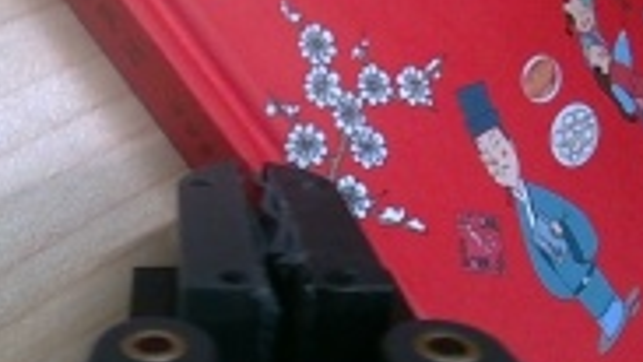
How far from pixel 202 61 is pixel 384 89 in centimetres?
3.1

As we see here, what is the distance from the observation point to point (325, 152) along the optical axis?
105 mm

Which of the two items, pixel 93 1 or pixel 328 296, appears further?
pixel 93 1

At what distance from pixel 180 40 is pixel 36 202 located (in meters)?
0.03

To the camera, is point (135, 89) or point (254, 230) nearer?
point (254, 230)

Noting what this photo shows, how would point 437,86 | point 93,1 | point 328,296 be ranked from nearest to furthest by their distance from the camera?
point 328,296 < point 93,1 < point 437,86

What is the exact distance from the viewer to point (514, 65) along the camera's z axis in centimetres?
14.1

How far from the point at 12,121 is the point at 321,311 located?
0.180 feet

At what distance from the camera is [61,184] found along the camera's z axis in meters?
0.10

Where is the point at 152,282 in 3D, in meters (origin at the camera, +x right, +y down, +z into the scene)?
(-0.019, 0.012, 0.085)

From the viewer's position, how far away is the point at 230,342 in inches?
2.52

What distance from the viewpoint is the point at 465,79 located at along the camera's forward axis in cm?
13.0

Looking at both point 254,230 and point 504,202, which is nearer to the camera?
point 254,230

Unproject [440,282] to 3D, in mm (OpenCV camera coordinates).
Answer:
(16, 14, 111)

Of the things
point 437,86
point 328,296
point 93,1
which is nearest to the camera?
point 328,296

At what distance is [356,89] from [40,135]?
0.148ft

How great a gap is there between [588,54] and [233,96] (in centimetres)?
8.7

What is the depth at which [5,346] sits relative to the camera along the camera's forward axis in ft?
0.29

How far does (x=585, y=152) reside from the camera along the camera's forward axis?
14.6 centimetres

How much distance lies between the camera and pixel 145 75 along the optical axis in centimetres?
9.9

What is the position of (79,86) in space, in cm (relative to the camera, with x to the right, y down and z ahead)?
(-3.4, -1.4, 10.5)

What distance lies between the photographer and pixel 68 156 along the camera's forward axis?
100mm
